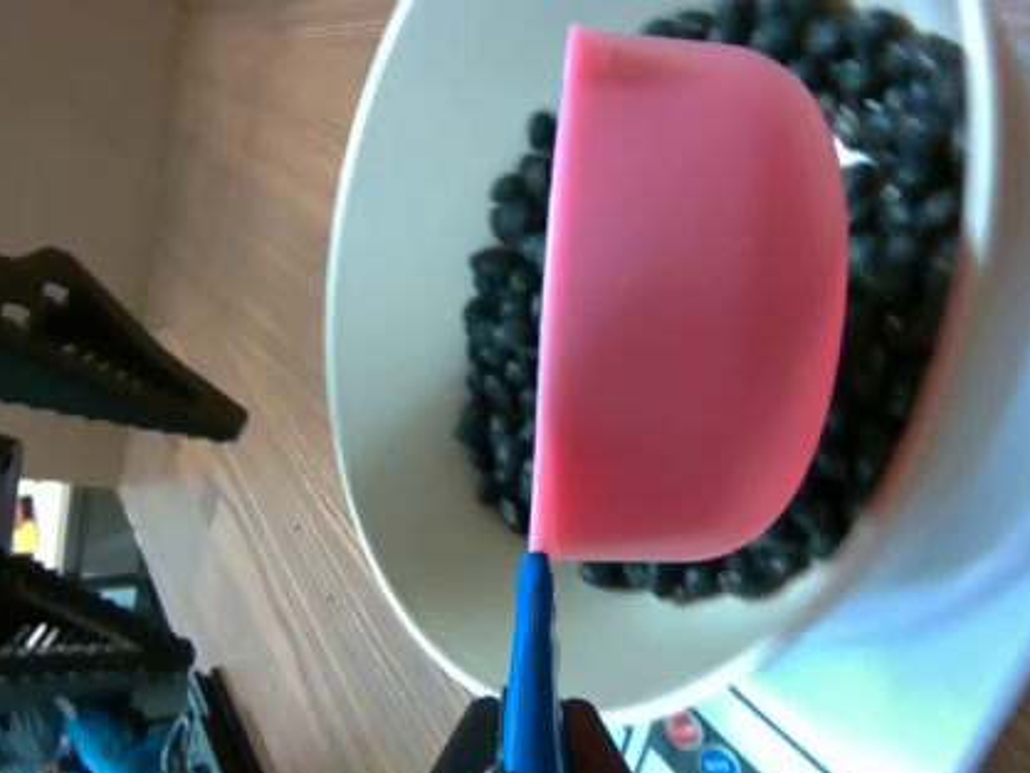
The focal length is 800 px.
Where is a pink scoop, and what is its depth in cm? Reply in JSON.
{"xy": [695, 270], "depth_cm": 9.5}
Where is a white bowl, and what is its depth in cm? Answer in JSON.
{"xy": [463, 75], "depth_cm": 19.1}
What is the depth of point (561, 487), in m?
0.099
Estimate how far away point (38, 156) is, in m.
0.724
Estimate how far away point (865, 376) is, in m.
0.147
